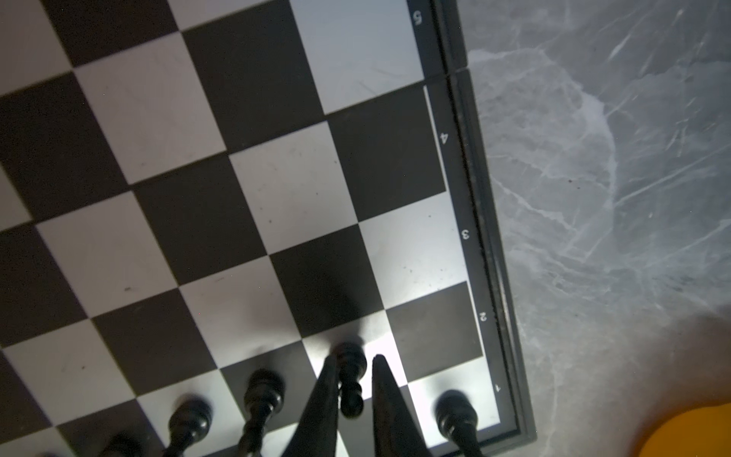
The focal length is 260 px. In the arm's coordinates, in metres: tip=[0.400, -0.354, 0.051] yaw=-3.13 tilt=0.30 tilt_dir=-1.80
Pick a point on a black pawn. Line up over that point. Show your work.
Black pawn: at (348, 353)
Going straight down, the gripper lands at: (354, 372)
Offset right in the image: about -0.001 m
Offset up in the image: about 0.000 m
Image right, in the arm's axes = (cos(yaw), sin(yaw)) = (cos(-3.13), sin(-3.13)) = (-1.000, -0.012)
Image up, in the arm's axes = (-sin(yaw), cos(yaw)) = (0.012, -1.000)
Move = offset right * image right + offset up * image up = -0.001 * (-1.000, -0.012) + 0.000 * (0.012, -1.000) = (0.001, 0.000) m
New position = tip + move = (0.400, -0.354) + (0.001, 0.000) = (0.401, -0.354) m
Length of the move = sqrt(0.001^2 + 0.000^2) = 0.001 m
Lined up to begin with (within 0.02 m)? 0.001 < 0.02, so yes
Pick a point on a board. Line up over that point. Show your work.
Board: at (247, 210)
Going straight down, the gripper lands at: (354, 372)
Offset right in the image: about -0.037 m
Offset up in the image: about 0.055 m
Image right, in the arm's axes = (cos(yaw), sin(yaw)) = (cos(-3.13), sin(-3.13)) = (-1.000, -0.012)
Image up, in the arm's axes = (-sin(yaw), cos(yaw)) = (0.012, -1.000)
Move = offset right * image right + offset up * image up = -0.037 * (-1.000, -0.012) + 0.055 * (0.012, -1.000) = (0.038, -0.055) m
New position = tip + move = (0.400, -0.354) + (0.038, -0.055) = (0.438, -0.409) m
Length of the move = sqrt(0.038^2 + (-0.055)^2) = 0.067 m
Lined up to begin with (within 0.02 m)? 0.067 >= 0.02, so no
